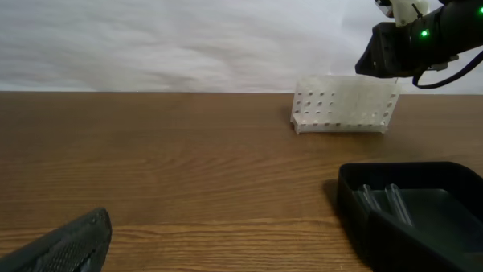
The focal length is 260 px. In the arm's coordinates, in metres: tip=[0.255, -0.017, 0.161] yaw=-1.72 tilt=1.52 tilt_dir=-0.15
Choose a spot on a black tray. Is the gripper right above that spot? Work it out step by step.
Black tray: at (459, 204)
Where the gripper would land: below the picture
Offset right in the picture ~ 0.293 m
Offset up in the picture ~ 0.201 m
Picture right, in the arm's axes = (cos(yaw), sin(yaw)) = (cos(-1.72), sin(-1.72)) = (-0.149, -0.989)
Picture up, in the arm's axes = (-sin(yaw), cos(yaw)) = (0.989, -0.149)
Move = offset right * picture right + offset up * picture up = 0.293 * (-0.149, -0.989) + 0.201 * (0.989, -0.149) = (0.155, -0.320) m
Goal = tip + move = (0.255, -0.017) + (0.155, -0.320) = (0.410, -0.337) m
Length of the move = sqrt(0.155**2 + (-0.320)**2) = 0.356 m
Lined up (within 0.02 m)? 0.356 >= 0.02, so no
